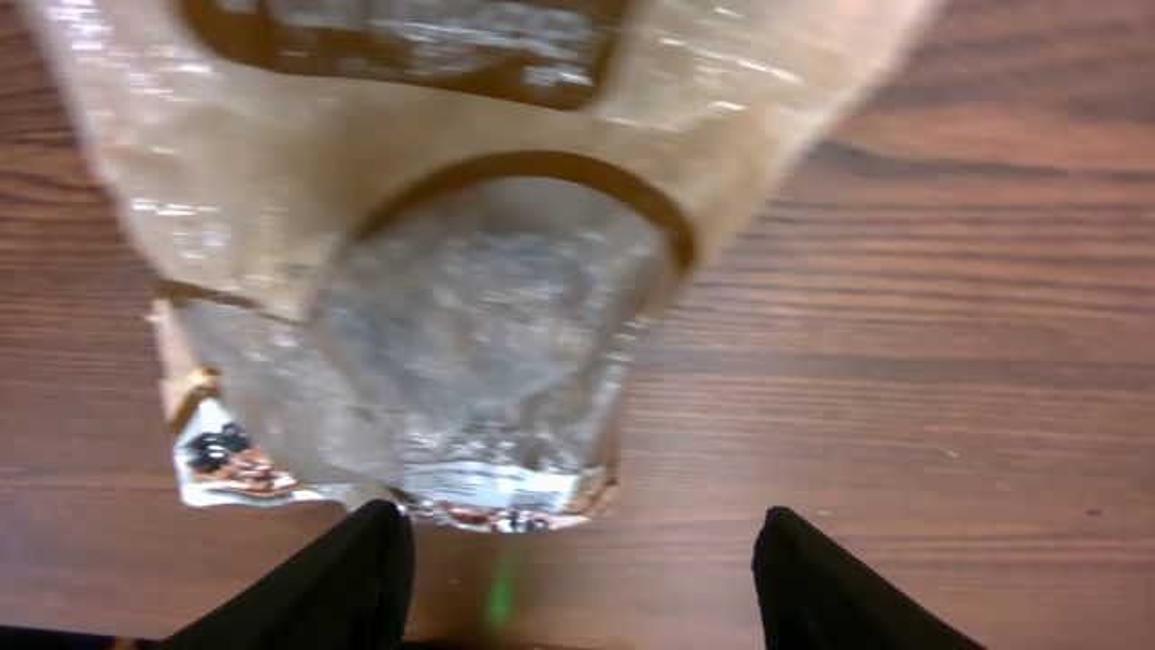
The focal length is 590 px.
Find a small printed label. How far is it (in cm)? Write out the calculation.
Position in the image: (518, 51)
Endpoints: (221, 55), (610, 55)
Size in pixels = 610 - 221 = 389 px
Real size ≈ 6.2 cm
Distance from the camera = focal length · real size / size in pixels = 590 · 6.2 / 389 = 9.4 cm
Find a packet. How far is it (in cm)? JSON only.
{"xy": [430, 181], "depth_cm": 10.5}
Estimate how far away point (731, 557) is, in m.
0.26
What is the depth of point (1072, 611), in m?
0.26
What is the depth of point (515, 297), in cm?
12.1
